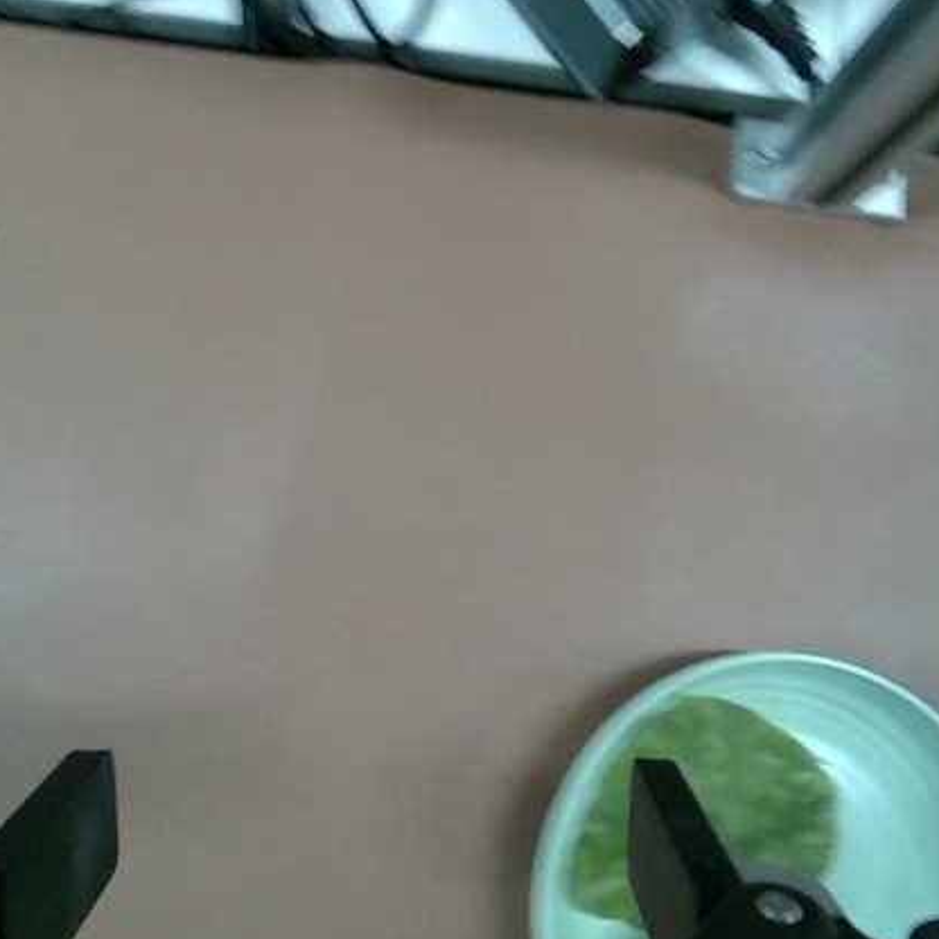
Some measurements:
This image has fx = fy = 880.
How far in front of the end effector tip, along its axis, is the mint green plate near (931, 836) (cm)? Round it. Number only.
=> 18
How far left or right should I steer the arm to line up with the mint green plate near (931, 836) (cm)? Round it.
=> 21 to the right
